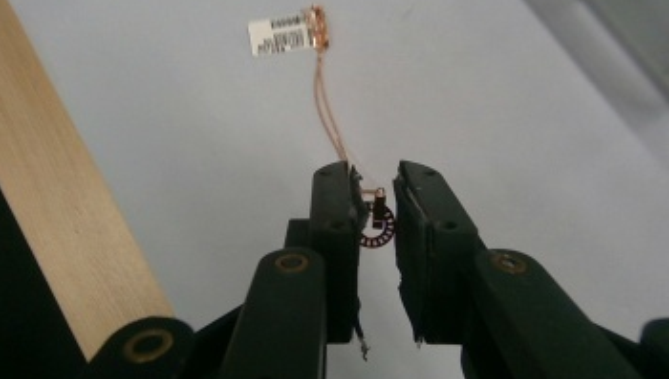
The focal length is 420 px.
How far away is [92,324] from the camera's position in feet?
0.639

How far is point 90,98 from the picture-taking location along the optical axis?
0.185m

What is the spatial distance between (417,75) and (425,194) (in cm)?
10.4

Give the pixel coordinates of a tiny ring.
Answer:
[375, 228]

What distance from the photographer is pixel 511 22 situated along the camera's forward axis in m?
0.176

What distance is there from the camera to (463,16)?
177 millimetres

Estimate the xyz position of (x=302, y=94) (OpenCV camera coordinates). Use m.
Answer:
(-0.014, -0.041, 0.179)

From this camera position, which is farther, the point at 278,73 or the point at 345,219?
the point at 278,73

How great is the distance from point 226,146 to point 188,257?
4.9cm

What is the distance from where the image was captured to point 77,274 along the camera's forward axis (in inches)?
7.75

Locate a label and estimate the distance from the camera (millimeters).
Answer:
[280,35], 183 millimeters

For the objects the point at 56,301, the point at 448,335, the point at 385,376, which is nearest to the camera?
the point at 448,335

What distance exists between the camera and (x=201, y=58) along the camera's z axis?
0.184m

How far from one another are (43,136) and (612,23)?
25.9 cm

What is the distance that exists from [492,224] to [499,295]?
11.2 cm

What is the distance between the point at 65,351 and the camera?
0.643ft

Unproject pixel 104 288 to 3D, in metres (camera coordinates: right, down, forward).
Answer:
(-0.107, 0.046, 0.196)

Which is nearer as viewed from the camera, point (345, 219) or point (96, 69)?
point (345, 219)

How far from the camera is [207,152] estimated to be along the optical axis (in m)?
0.180
